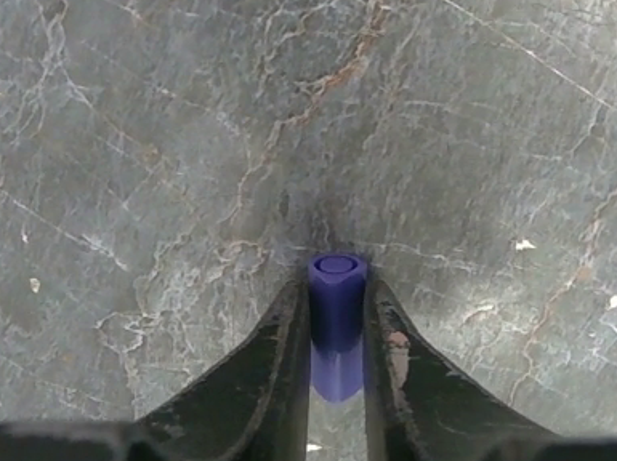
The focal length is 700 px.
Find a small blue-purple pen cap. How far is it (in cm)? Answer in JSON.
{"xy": [337, 271], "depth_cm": 13.9}
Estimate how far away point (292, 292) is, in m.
0.131
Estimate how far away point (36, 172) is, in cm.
14.6
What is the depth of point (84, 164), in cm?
14.5
